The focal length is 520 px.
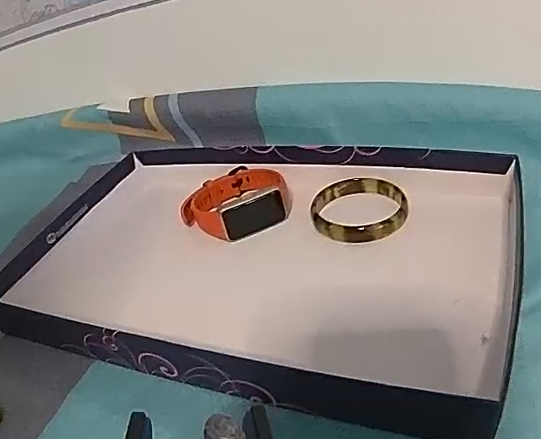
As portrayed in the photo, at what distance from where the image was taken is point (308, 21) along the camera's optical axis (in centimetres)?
39.9

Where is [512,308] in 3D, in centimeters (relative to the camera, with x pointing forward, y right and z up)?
(20.3, 10.5, -3.4)

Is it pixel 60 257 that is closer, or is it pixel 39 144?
pixel 60 257

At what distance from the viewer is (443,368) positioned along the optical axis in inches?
8.50

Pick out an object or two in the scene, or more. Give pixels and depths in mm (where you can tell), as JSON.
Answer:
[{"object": "dark blue tray", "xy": [242, 383], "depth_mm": 214}, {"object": "amber bangle", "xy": [359, 212]}, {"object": "orange watch", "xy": [236, 206], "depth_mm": 319}]

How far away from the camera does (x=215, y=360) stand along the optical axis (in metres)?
0.213

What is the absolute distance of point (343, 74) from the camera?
41.3cm

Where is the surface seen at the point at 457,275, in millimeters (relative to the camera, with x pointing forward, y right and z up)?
(263, 101, -27)

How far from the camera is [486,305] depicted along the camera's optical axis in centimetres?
24.2

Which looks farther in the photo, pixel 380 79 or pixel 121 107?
pixel 121 107

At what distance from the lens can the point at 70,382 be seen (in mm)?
254

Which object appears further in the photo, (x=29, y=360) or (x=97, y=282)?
(x=97, y=282)

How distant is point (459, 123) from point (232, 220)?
190mm

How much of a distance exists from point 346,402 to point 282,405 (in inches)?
1.31

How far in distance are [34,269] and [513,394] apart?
29.9cm

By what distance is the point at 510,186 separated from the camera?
305mm

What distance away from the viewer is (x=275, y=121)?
1.435 ft

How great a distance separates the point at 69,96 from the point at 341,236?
1.270 feet
